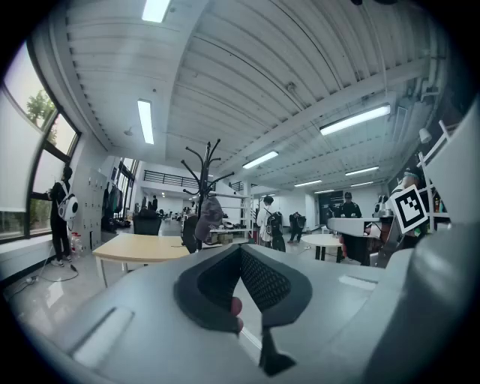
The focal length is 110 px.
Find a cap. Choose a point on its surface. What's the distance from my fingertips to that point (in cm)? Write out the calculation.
Where the fingertips would meet: pixel (247, 242), depth ~ 11.0 cm
Cap: pixel (212, 214), depth ~ 65.7 cm
Forward = object depth - fingertip depth = 65.7 - 11.0 = 54.7 cm
Right of the fingertips ~ -17.0 cm
Down from the fingertips ~ 8.5 cm
Total distance = sqrt(forward**2 + right**2 + down**2) = sqrt(54.7**2 + (-17.0)**2 + 8.5**2) = 57.9 cm
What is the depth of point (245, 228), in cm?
429.0
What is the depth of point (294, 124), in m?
1.714
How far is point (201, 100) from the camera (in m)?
1.432
